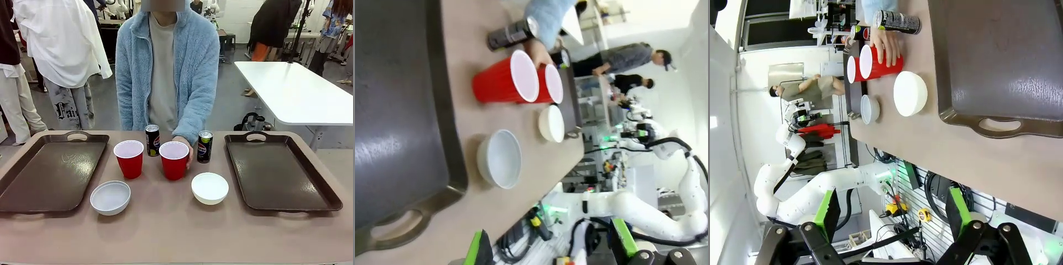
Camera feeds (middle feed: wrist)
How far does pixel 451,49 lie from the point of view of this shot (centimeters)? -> 39.8
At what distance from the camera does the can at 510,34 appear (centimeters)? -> 45.8
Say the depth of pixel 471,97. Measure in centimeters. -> 44.1
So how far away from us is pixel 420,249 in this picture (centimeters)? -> 29.2
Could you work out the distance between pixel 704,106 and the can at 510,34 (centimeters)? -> 414.0
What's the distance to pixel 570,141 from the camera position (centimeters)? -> 100.3
